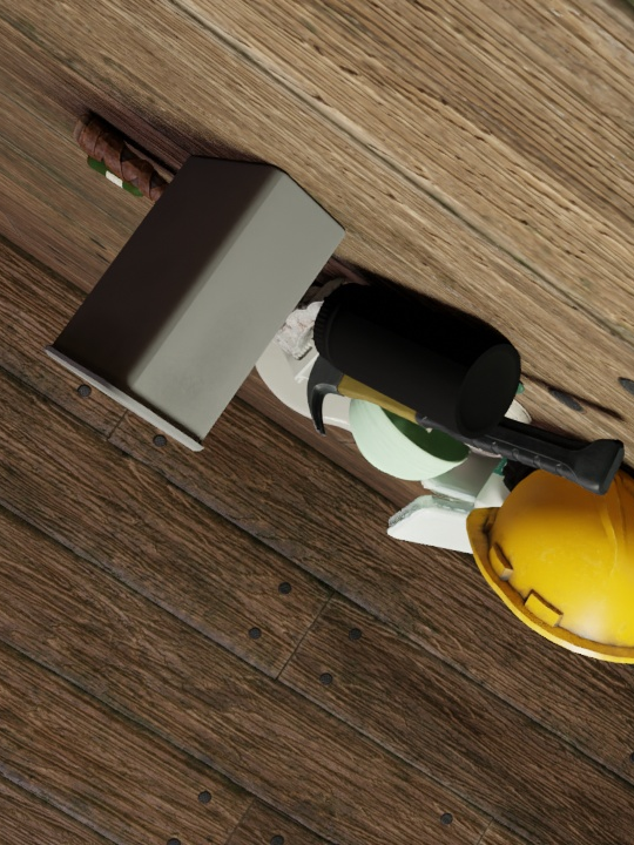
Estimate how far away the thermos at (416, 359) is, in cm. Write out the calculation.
Edges: (321, 307), (513, 397)
Actual size across the line of sight ~ 18.9 cm
Apparent size = sqrt((513 - 321)**2 + (397 - 307)**2) = 212 px
Focal length ~ 1080 px
Depth = focal length * actual size / apparent size = 1080 * 18.9 / 212 = 96.3 cm
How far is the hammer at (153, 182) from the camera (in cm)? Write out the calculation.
Edges: (74, 129), (334, 285)
Actual size across the line of sight ~ 30.2 cm
Apparent size = sqrt((334 - 74)**2 + (285 - 129)**2) = 303 px
Depth = focal length * actual size / apparent size = 1080 * 30.2 / 303 = 107.6 cm
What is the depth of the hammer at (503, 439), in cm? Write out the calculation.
Edges: (306, 389), (616, 475)
Actual size across the line of sight ~ 29.2 cm
Apparent size = sqrt((616 - 306)**2 + (475 - 389)**2) = 322 px
Depth = focal length * actual size / apparent size = 1080 * 29.2 / 322 = 97.9 cm
